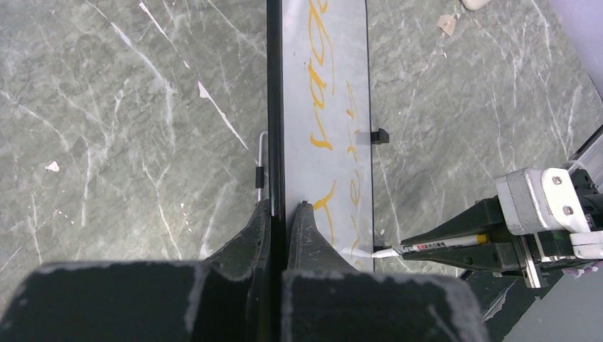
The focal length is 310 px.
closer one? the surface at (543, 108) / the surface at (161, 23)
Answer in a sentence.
When the surface at (543, 108) and the surface at (161, 23) are compared by distance to the camera, the closer is the surface at (161, 23).
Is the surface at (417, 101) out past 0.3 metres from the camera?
Yes
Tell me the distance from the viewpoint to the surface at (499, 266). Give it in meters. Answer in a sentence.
The surface at (499, 266) lies at roughly 0.242 metres from the camera.
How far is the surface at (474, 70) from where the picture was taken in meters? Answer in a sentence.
The surface at (474, 70) is at a depth of 0.489 metres.
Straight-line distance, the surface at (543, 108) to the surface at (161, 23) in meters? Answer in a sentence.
The real-world distance between the surface at (543, 108) and the surface at (161, 23) is approximately 0.614 metres.
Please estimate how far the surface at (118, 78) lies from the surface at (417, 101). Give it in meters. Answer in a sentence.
Taking depth into account, the surface at (118, 78) and the surface at (417, 101) are 0.395 metres apart.
